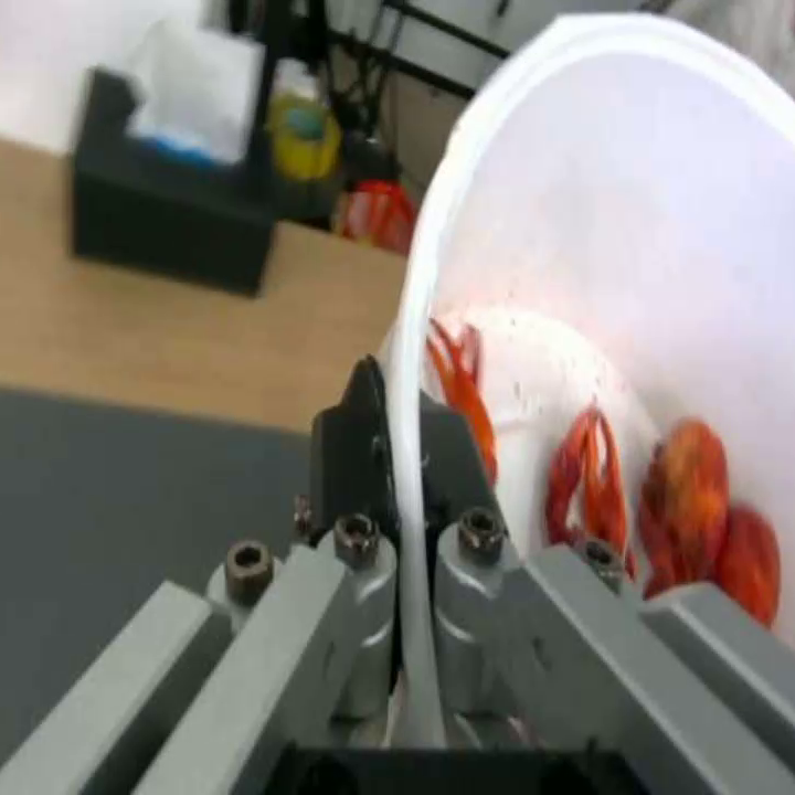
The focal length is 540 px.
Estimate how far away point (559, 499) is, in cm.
20.5
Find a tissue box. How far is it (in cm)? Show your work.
Location: (155, 211)
Opposite edges: (72, 158), (274, 204)
Size in pixels = √((274 - 72)² + (204 - 158)²) = 207 px
True size ≈ 19.1 cm
Distance from the camera = focal length · true size / size in pixels = 540 · 19.1 / 207 = 49.8 cm
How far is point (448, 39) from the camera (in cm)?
267.9
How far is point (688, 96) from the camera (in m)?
0.17
